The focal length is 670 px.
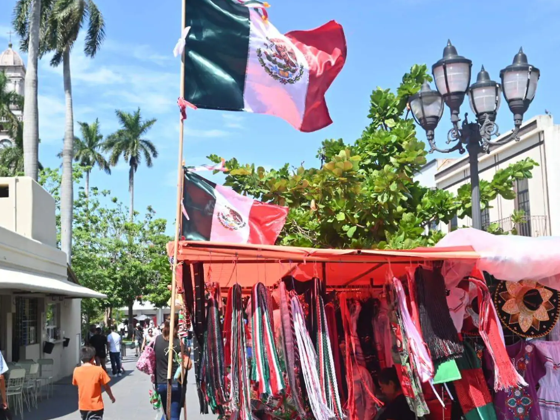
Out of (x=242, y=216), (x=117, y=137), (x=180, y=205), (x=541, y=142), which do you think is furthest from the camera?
(x=117, y=137)

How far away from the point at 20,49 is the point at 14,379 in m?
18.2

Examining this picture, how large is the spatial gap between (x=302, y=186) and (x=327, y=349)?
14.0 feet

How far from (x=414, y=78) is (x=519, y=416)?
619cm

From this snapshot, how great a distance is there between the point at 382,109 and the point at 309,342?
559 cm

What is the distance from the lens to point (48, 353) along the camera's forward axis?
19.8 metres

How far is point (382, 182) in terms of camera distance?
9.41 m

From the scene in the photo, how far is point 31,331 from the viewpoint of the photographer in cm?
1875

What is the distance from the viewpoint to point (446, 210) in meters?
10.5

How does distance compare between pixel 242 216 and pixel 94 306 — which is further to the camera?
pixel 94 306

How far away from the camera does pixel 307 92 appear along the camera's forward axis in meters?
7.51

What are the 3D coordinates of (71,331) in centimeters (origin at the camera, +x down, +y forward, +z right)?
(440, 2416, -756)

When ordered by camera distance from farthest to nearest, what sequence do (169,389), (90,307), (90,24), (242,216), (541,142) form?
(90,307)
(90,24)
(541,142)
(242,216)
(169,389)

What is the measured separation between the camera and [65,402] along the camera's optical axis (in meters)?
16.1

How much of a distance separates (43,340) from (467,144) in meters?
14.7

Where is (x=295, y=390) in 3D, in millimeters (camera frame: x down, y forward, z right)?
(1657, 6205, 143)

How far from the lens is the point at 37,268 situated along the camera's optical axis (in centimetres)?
1767

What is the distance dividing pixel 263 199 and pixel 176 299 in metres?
3.52

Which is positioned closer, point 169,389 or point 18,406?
point 169,389

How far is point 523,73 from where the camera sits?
9768mm

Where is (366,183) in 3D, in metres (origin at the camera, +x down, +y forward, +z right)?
(-0.40, 10.05, 1.29)

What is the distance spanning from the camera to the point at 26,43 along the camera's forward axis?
27.9 meters

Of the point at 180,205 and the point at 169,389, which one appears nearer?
the point at 169,389
